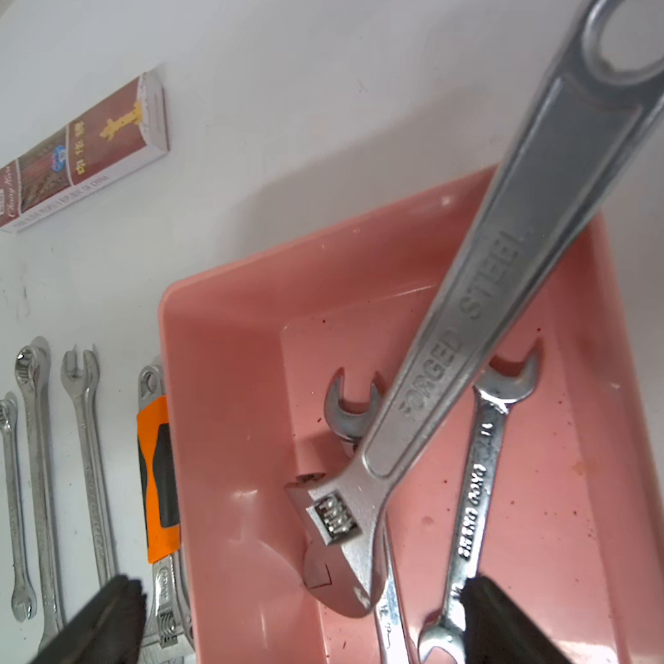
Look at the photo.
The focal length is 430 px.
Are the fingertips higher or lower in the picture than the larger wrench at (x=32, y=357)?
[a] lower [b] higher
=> a
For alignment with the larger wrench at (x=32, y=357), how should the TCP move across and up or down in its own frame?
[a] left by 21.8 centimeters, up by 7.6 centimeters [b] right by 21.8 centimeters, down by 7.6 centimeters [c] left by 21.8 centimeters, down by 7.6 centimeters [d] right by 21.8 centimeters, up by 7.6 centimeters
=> c
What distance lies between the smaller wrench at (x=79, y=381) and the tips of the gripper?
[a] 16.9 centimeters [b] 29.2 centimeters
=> b
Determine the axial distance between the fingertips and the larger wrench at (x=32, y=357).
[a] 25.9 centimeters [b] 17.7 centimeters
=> a
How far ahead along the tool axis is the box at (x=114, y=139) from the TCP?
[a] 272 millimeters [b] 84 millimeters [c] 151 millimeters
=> a
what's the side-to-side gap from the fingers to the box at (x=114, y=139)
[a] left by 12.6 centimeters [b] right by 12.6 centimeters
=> a
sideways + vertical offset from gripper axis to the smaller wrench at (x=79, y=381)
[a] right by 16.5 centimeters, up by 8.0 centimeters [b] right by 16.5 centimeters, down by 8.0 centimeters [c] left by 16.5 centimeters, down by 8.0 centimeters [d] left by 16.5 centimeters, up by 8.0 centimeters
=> c
